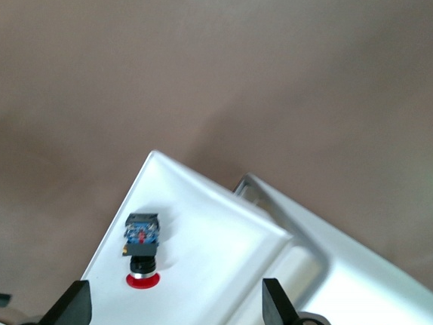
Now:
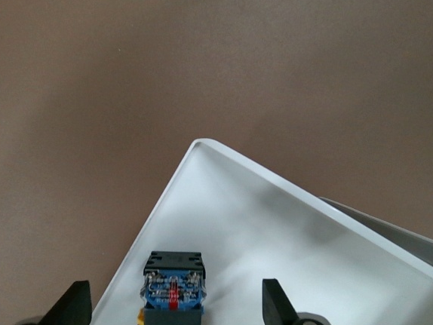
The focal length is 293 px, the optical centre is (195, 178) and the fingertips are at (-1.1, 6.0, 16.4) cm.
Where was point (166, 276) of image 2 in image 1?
[137, 226]
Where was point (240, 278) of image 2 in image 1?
[181, 227]
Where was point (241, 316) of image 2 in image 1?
[182, 247]
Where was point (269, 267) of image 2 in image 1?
[197, 220]
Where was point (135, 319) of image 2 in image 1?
[122, 249]
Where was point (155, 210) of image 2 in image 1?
[128, 194]
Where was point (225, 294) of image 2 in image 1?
[172, 235]
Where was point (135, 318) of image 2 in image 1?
[122, 249]
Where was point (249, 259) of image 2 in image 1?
[186, 216]
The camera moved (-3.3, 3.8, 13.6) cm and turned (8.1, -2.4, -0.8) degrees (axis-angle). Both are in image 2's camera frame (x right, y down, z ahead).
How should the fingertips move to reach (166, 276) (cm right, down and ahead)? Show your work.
Same point in image 1: (137, 226)
Lens distortion: small, but there's too little parallax to triangulate reliably
Estimated depth ≈ 16.7 cm
Right of the camera = (x - centre x) × depth / focal length = (166 - 195) × 16.7 / 293 = -1.7 cm
Down from the camera = (y - centre y) × depth / focal length = (276 - 178) × 16.7 / 293 = 5.6 cm
From the fingertips = (right, down, depth) - fingertips = (-1.7, 5.6, 16.7) - (-1.1, 6.0, 16.4) = (-0.6, -0.4, 0.3) cm
Between the fingers? yes
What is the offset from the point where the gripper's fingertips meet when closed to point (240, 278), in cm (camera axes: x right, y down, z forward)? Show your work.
Same point in image 1: (181, 227)
Lens distortion: small
Corrected for the turn = (181, 227) rotated by (-8.1, 2.4, 0.8) degrees = (192, 271)
Shift in x = 192 - 240 = -48 px
Pixels from centre = 192 - 195 = -3 px
Depth = (focal length × move right - pixels from centre × move ahead) / shift = (293 × (-3.3) - (-3) × 13.6) / (-48) = (-966.9 - (-40.8)) / (-48) = -926.1 / (-48) = 19.3 cm
Right of the camera = (x - centre x) × depth / focal length = (240 - 195) × 19.3 / 293 = 3.0 cm
Down from the camera = (y - centre y) × depth / focal length = (278 - 178) × 19.3 / 293 = 6.6 cm
From the fingertips = (right, down, depth) - fingertips = (3.0, 6.6, 19.3) - (-1.1, 6.0, 16.4) = (4.1, 0.6, 2.9) cm
Between the fingers? no
